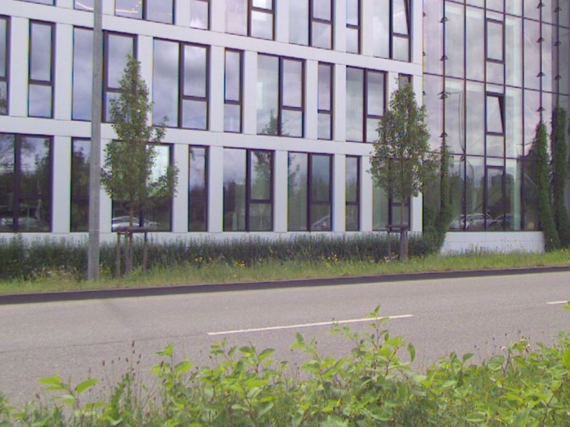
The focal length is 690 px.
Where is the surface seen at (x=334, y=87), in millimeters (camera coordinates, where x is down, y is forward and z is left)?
(-4895, 27637, -1991)

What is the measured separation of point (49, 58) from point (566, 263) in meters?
16.5

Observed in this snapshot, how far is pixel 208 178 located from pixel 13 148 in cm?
658

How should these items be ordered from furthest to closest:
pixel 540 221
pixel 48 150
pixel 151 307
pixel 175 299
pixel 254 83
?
pixel 540 221, pixel 254 83, pixel 48 150, pixel 175 299, pixel 151 307

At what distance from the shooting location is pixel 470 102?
125 feet

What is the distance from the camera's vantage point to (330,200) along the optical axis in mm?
27577

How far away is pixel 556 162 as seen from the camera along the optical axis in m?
36.0

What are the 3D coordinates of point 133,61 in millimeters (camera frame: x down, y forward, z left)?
(-4960, 23454, 5116)

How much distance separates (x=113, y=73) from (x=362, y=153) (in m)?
12.5

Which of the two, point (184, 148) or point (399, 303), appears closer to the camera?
point (399, 303)

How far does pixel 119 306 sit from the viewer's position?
9.48 metres

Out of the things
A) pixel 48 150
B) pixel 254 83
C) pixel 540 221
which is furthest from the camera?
pixel 540 221

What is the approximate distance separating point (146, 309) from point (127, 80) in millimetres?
11262

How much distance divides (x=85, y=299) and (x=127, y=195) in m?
9.06

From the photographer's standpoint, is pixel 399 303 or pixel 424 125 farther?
pixel 424 125

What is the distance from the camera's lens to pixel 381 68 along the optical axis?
2878 centimetres

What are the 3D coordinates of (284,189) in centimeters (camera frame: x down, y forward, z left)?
(-108, 3172, 2)

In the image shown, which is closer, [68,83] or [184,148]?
[68,83]

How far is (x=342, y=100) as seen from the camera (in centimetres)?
2796

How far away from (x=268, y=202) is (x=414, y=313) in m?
17.5

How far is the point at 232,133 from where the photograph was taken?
25.3 meters

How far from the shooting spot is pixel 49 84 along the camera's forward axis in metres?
22.2

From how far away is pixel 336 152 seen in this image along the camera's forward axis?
90.8ft
